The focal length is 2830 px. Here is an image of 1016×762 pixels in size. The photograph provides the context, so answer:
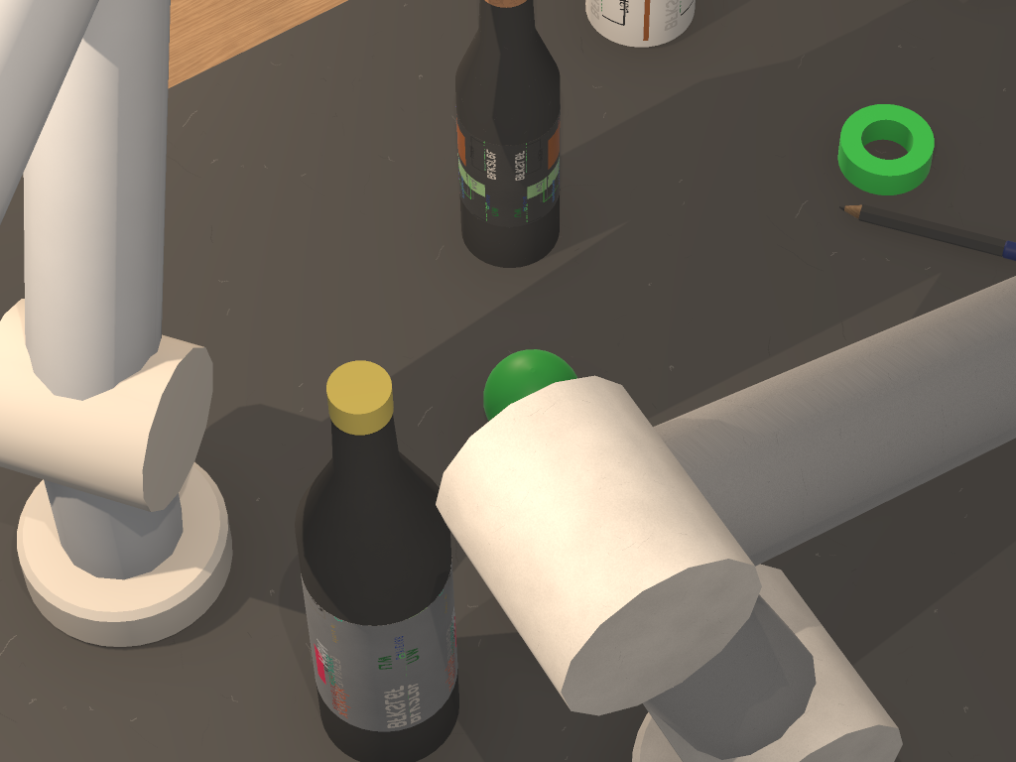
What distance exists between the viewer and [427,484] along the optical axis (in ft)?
4.501

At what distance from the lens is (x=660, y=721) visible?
1.419 m

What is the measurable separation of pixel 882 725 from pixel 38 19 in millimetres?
530

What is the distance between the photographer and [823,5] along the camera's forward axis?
1.828 metres

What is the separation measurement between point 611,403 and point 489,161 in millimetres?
457

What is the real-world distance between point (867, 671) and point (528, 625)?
1.392ft

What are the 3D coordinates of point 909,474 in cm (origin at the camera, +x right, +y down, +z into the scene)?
(18.7, 4.4, 131.5)

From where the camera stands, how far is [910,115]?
1.749 meters

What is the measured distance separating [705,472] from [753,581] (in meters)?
0.055

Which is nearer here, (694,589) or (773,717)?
(694,589)

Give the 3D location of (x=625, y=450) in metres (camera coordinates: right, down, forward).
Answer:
(0.049, 0.029, 1.177)

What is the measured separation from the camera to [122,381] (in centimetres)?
142.1

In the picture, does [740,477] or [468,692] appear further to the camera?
[468,692]

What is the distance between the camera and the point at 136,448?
1.417 metres

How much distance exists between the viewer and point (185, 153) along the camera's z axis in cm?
176.3

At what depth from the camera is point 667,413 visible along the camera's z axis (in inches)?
64.81

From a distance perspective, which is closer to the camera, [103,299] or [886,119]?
[103,299]
